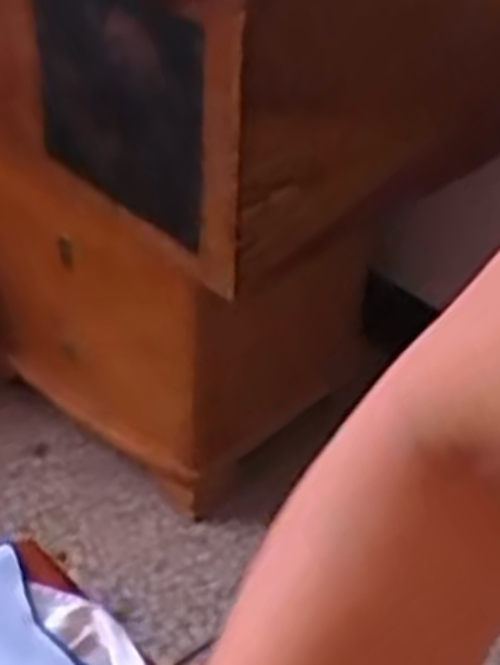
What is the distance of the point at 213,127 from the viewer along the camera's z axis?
1052 millimetres

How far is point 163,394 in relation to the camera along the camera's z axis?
5.090ft

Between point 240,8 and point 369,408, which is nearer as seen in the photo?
point 369,408

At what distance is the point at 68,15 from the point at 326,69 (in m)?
0.248

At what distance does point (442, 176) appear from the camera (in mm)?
1322

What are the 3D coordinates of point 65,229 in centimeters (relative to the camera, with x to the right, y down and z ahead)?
(-22.9, -12.7, 146.6)

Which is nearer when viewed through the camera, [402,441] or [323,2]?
[402,441]

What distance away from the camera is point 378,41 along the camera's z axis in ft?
3.643

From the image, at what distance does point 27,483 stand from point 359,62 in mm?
825

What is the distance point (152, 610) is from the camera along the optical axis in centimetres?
149.6

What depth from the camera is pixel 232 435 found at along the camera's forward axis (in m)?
1.557

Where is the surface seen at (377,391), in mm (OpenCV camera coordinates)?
(43, 20, 400)

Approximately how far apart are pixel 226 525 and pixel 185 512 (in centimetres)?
6.0

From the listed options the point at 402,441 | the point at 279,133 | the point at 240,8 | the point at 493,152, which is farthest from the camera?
the point at 493,152

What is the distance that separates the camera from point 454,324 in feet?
1.286

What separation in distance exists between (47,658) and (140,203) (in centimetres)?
48.7

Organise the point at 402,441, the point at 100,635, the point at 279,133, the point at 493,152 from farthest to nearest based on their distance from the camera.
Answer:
the point at 493,152 > the point at 279,133 > the point at 100,635 > the point at 402,441

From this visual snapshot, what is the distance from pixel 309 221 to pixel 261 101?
17.4 cm

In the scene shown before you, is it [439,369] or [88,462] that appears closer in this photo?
[439,369]

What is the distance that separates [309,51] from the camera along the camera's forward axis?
104.3 cm

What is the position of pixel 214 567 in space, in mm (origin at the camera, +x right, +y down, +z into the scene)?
(-47, 317, 1558)

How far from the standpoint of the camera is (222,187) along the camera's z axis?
110.3 cm

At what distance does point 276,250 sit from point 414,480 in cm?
79.6
